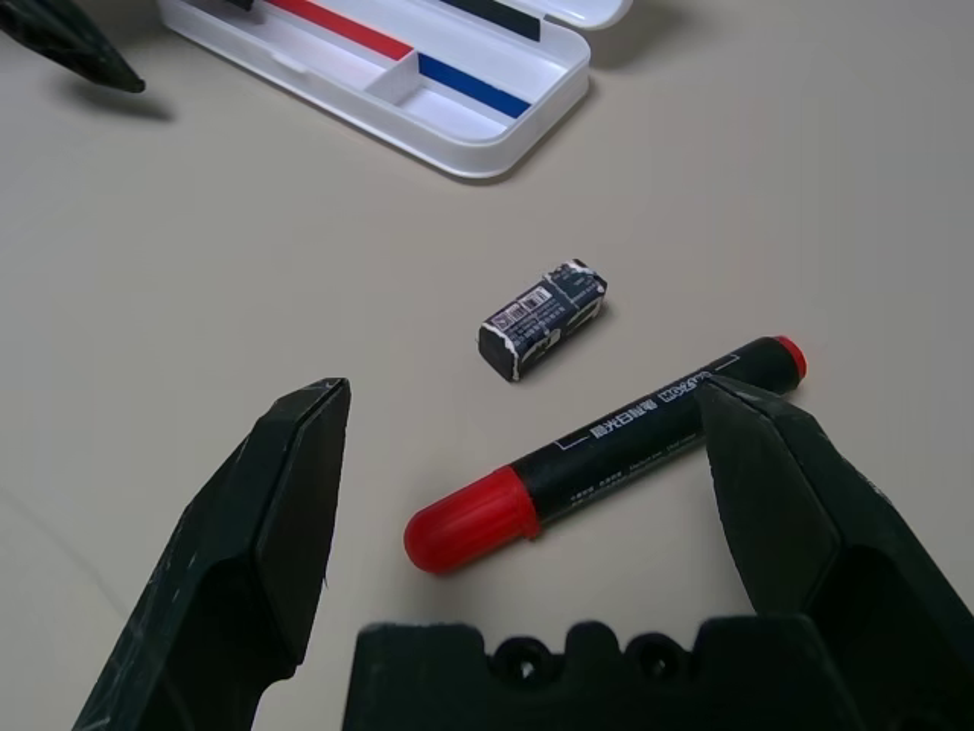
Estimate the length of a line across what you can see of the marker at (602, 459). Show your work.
Physical span ~ 12.1 cm
Endpoints: (409, 557), (803, 358)
Apparent span = sqrt((803 - 409)**2 + (557 - 358)**2) = 441 px
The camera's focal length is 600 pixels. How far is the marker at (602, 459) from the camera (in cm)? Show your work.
Depth = focal length * physical span / apparent span = 600 * 12.1 / 441 = 16.5 cm
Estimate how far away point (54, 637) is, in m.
0.144
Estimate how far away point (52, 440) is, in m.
0.171
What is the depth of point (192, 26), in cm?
26.8
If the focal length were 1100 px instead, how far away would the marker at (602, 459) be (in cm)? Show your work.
Depth = focal length * physical span / apparent span = 1100 * 12.1 / 441 = 30.2 cm
